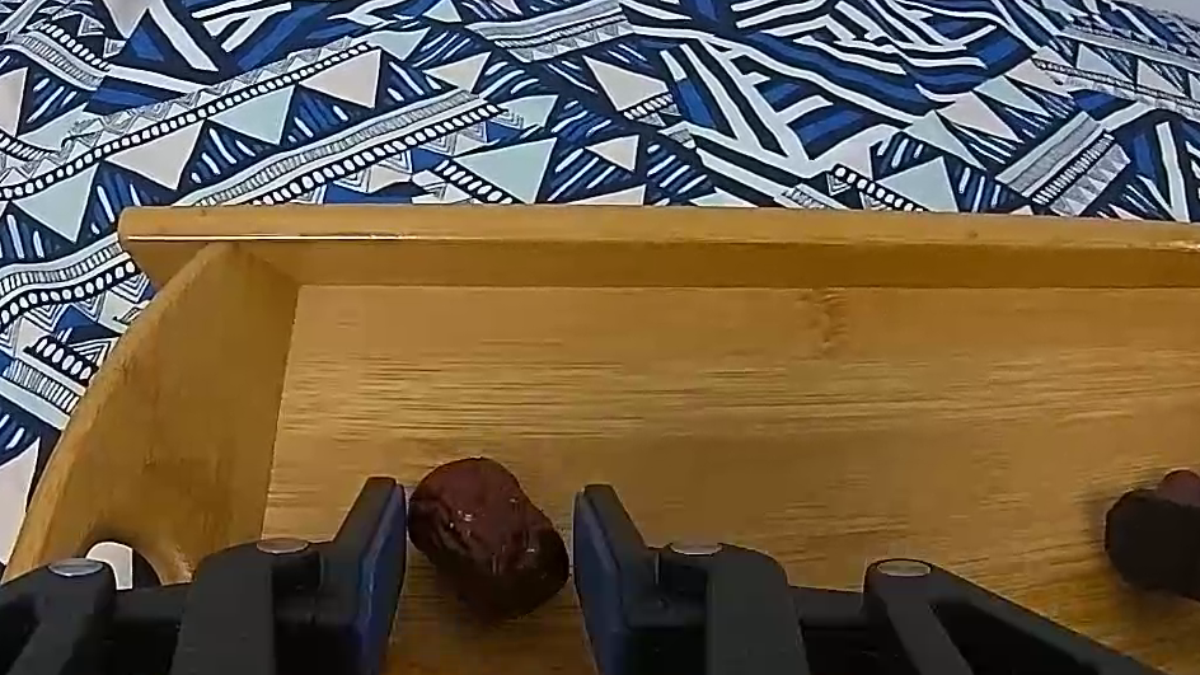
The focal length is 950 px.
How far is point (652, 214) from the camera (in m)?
0.220
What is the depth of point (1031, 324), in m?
0.218
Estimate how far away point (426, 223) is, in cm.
21.8
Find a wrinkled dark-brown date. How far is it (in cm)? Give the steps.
Position in the image: (483, 533)
Opposite edges: (432, 470), (539, 603)
Span in pixels = √((539 - 432)² + (603 - 470)²) = 171 px
Physical span ≈ 3.0 cm
Depth = focal length × physical span / span in pixels = 950 × 3.0 / 171 = 16.7 cm
